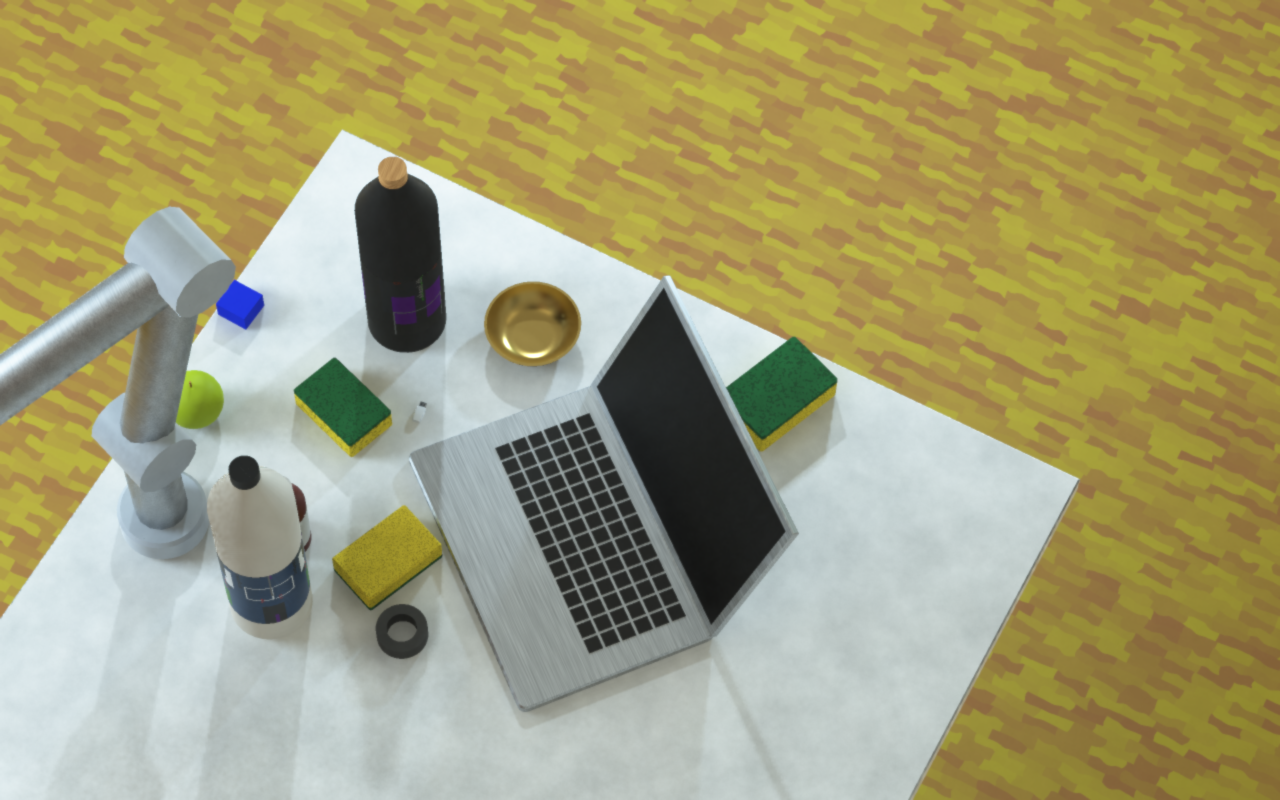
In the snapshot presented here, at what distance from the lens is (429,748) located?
3266mm

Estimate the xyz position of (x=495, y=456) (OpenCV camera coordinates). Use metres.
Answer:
(-0.157, 0.061, 3.414)

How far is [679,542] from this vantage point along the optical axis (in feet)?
10.98

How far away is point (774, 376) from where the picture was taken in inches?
135.40

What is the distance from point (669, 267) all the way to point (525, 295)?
917 mm

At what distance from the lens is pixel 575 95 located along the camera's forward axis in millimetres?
4537

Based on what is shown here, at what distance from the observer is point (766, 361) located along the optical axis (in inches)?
135.74

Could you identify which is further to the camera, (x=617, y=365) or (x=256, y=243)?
(x=256, y=243)

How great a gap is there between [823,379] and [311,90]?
1353 millimetres

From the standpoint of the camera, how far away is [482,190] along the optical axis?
175.53 inches

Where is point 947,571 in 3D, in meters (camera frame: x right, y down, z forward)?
(0.329, 0.184, 3.372)

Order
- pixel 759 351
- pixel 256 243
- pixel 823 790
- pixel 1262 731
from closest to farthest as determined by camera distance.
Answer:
pixel 823 790
pixel 759 351
pixel 1262 731
pixel 256 243

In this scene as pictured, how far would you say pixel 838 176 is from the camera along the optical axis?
4479 millimetres

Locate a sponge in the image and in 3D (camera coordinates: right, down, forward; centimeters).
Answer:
[781, 392], at (15.4, -0.8, 343.0)

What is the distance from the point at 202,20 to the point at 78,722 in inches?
62.49

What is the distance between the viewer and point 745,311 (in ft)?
14.35

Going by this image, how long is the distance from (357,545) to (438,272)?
306mm

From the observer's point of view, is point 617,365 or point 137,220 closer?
point 617,365
